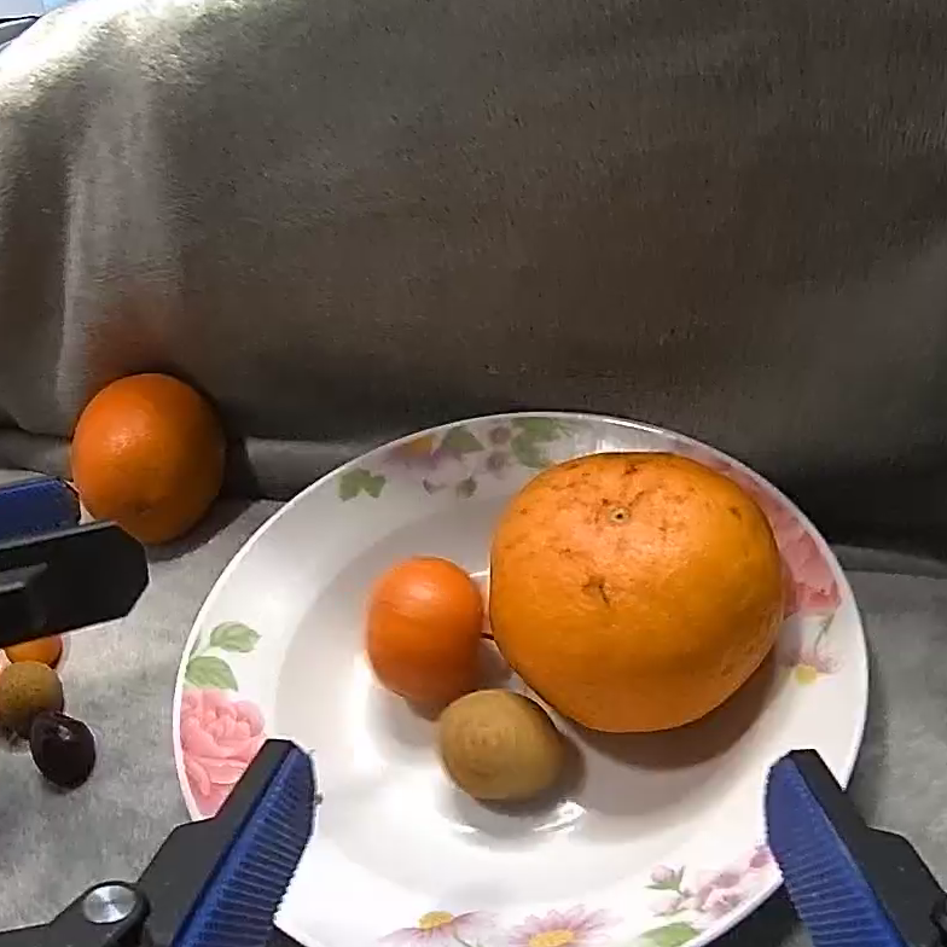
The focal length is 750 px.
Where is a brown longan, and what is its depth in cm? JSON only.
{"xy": [501, 745], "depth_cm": 16.6}
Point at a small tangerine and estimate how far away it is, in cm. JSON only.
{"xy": [426, 631], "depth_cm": 18.6}
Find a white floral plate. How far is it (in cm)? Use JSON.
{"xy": [396, 864], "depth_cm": 16.3}
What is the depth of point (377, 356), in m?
0.23
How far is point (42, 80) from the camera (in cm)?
17.9
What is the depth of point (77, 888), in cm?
17.3
